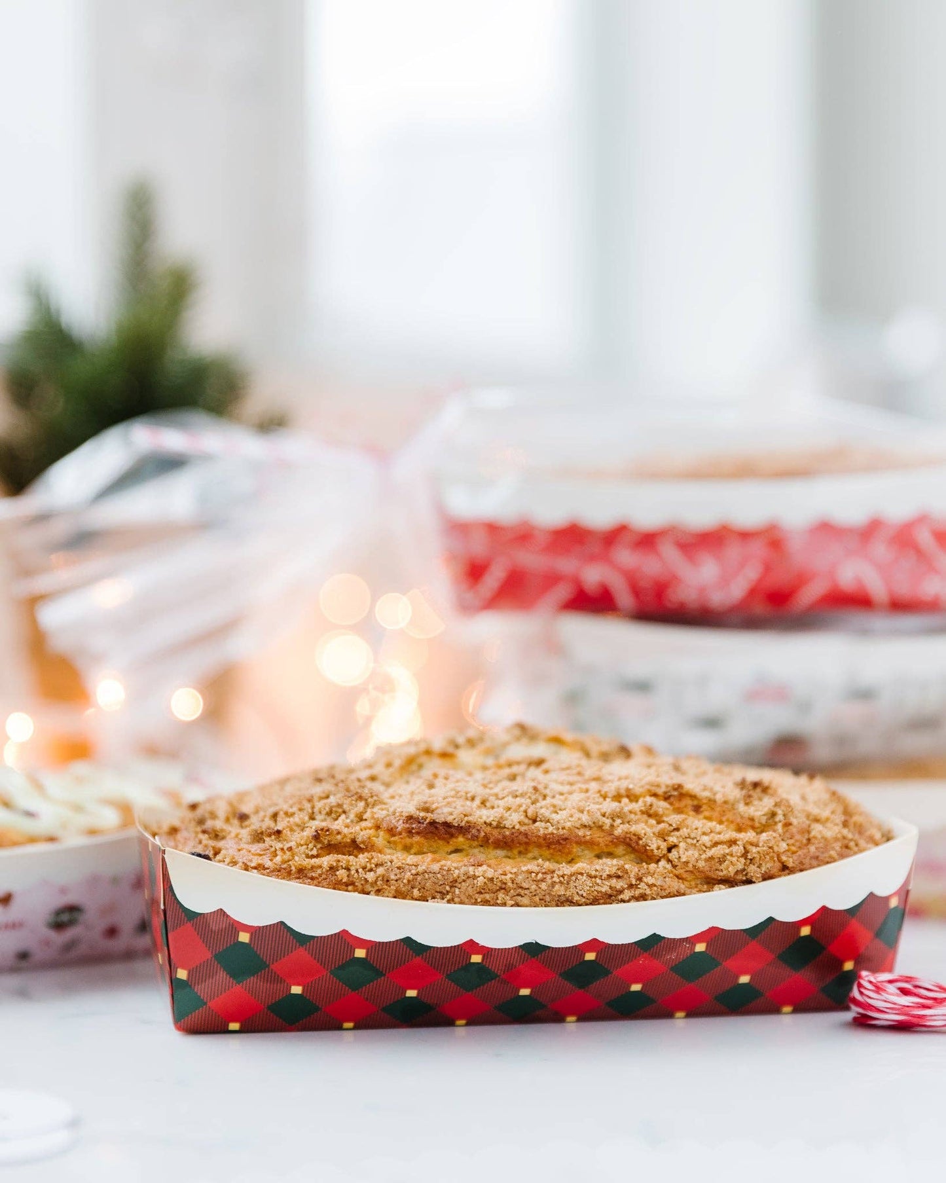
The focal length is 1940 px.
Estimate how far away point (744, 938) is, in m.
0.556
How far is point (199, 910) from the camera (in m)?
0.542
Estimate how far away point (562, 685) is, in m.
0.743
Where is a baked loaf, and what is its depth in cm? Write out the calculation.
Position in the image: (530, 825)
Edge pixels: (163, 831), (878, 825)
Apparent span = sqrt((878 - 163)**2 + (831 - 825)**2) = 715 px
Physical span ~ 20.7 cm
Distance = focal length * physical span / apparent span = 1940 * 20.7 / 715 = 56.2 cm
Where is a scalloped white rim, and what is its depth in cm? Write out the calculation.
Position in the image: (536, 919)
Edge pixels: (181, 901), (909, 872)
Apparent span = sqrt((909 - 181)**2 + (901 - 872)**2) = 729 px
Physical span ~ 20.4 cm
Distance = focal length * physical span / apparent span = 1940 * 20.4 / 729 = 54.3 cm
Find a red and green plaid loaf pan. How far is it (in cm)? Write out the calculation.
Position in the image: (514, 952)
Edge pixels: (160, 958), (899, 935)
Apparent span = sqrt((899 - 160)**2 + (958 - 935)**2) = 739 px
Physical span ~ 21.0 cm
Distance = focal length * physical span / apparent span = 1940 * 21.0 / 739 = 55.1 cm
